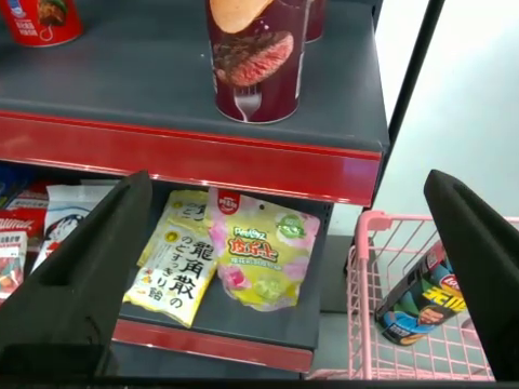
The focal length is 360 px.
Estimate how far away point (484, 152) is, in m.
1.84
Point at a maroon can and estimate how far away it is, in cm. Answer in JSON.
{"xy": [256, 27], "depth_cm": 20.1}
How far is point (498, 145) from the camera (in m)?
1.88
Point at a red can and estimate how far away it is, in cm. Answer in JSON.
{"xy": [42, 21], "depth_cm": 32.9}
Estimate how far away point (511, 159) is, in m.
1.83
